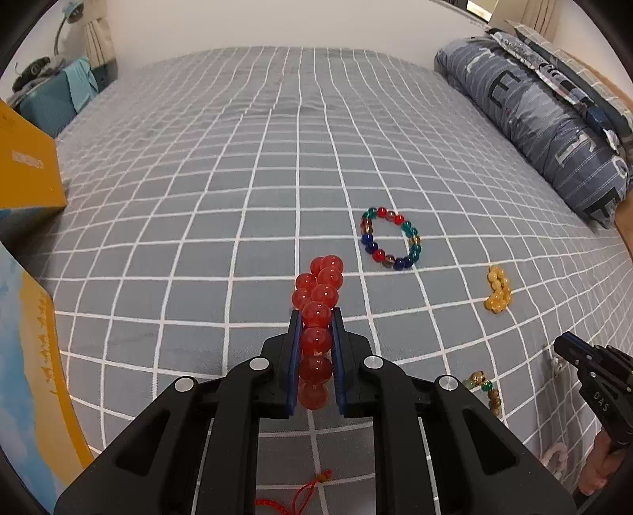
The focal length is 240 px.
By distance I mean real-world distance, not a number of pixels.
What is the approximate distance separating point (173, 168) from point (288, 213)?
17.8cm

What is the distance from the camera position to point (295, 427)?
119 mm

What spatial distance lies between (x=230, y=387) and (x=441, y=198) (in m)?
0.297

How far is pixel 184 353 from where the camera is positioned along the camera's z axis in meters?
0.136

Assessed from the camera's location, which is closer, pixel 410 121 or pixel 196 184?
pixel 196 184

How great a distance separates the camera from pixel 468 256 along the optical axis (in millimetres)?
212

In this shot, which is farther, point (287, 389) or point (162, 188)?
point (162, 188)

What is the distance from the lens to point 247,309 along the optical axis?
0.162 metres

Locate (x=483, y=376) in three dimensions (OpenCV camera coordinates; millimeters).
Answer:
(127, 88, 136)

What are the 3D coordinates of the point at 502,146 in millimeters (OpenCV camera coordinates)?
(541, -329, 487)

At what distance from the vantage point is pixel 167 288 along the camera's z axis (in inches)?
6.37

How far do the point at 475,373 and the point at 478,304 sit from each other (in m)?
0.066

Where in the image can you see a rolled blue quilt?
(546, 119)

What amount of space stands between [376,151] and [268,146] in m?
0.154

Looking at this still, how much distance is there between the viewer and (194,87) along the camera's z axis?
48.0 cm

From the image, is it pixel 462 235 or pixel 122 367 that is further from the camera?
pixel 462 235

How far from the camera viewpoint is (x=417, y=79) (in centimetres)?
63.8

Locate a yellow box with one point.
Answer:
[28,174]

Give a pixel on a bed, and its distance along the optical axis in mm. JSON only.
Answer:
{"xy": [245, 166], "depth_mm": 266}

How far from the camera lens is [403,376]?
66mm
